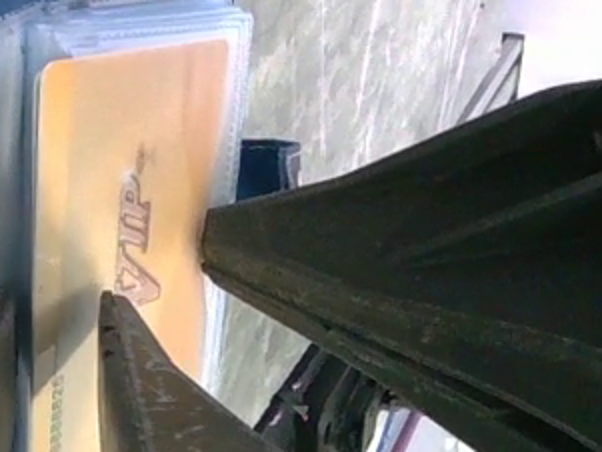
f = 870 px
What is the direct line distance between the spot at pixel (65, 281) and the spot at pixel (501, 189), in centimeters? 8.2 cm
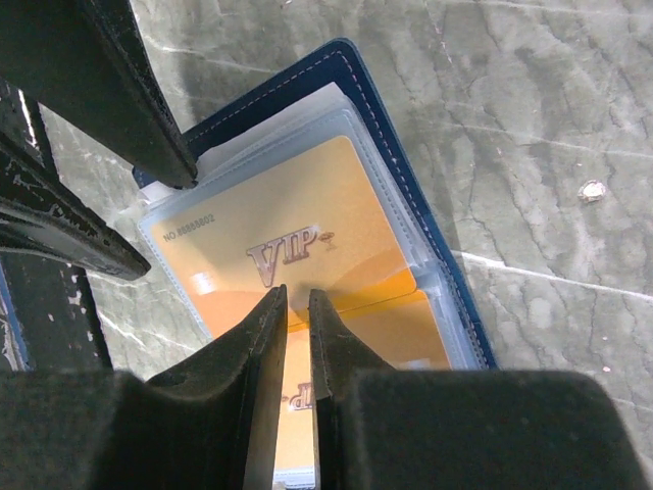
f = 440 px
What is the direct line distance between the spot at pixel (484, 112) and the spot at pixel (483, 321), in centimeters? 6.8 cm
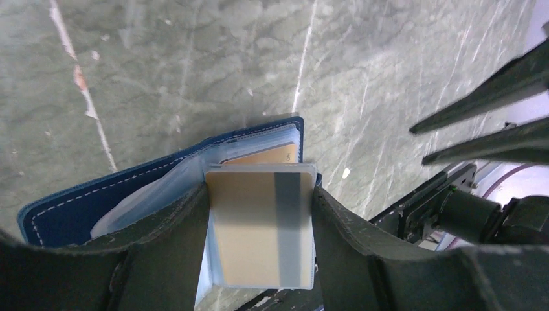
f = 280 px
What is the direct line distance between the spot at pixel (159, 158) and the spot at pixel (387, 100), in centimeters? 20.7 cm
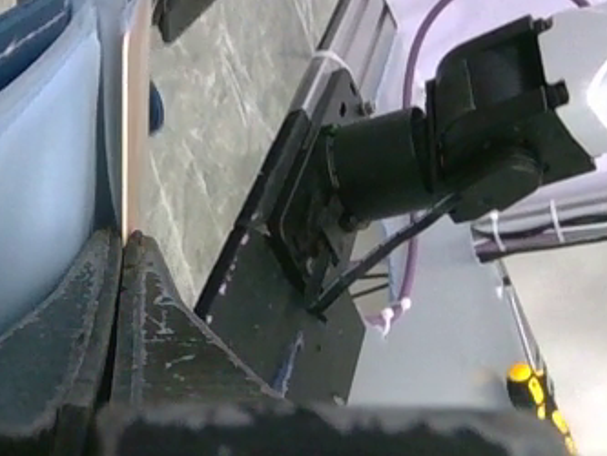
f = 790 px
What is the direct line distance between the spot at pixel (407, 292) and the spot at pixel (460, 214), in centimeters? 12.2 cm
